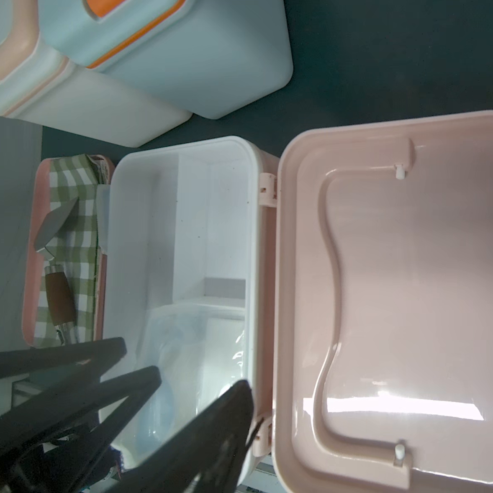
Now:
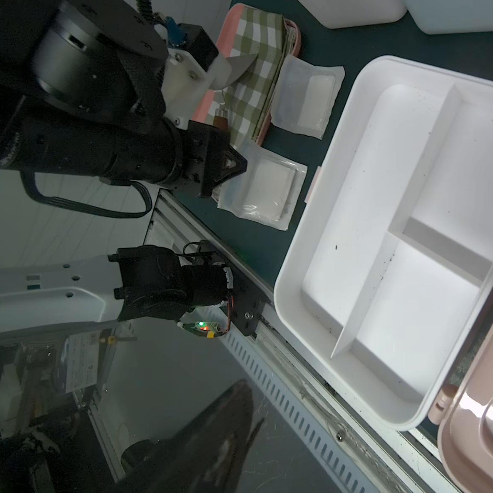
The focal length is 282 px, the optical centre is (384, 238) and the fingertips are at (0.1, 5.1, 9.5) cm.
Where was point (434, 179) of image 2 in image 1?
[210, 235]
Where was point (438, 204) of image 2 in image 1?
[220, 255]
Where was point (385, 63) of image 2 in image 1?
[127, 160]
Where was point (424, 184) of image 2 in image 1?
[204, 244]
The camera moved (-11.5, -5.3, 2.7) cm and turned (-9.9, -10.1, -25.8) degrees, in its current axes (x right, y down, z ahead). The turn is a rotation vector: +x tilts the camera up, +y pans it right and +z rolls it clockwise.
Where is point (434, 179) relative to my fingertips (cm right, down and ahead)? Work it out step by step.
In image 1: (210, 235)
Lens distortion: small
Corrected for the turn = (210, 235) rotated by (9.9, 10.1, 25.8) degrees = (294, 128)
Parallax in x = 294 − 434 = -140 px
Pixels from centre = 294 − 384 = -90 px
Depth = (focal length × move right − pixels from centre × move ahead) / parallax = (282 × (-11.5) − (-90) × 2.7) / (-140) = (-3243 − (-243)) / (-140) = -3000 / (-140) = 21.4 cm
Right of the camera ≈ 3.7 cm
Down from the camera ≈ -4.2 cm
Offset = (right, down, depth) − fingertips = (3.7, -4.2, 21.4) − (0.1, 5.1, 9.5) = (3.6, -9.3, 11.9) cm
Is that point where the fingertips would close? no
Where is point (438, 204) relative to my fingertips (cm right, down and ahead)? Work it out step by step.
In image 1: (220, 255)
Lens distortion: small
Corrected for the turn = (220, 255) rotated by (9.9, 10.1, 25.8) degrees = (295, 149)
Parallax in x = 295 − 438 = -143 px
Pixels from centre = 295 − 384 = -89 px
Depth = (focal length × move right − pixels from centre × move ahead) / parallax = (282 × (-11.5) − (-89) × 2.7) / (-143) = (-3243 − (-240.3)) / (-143) = -3002.7 / (-143) = 21.0 cm
Right of the camera ≈ 4.0 cm
Down from the camera ≈ -2.3 cm
Offset = (right, down, depth) − fingertips = (4.0, -2.3, 21.0) − (0.1, 5.1, 9.5) = (3.9, -7.4, 11.5) cm
Is that point where the fingertips would close? no
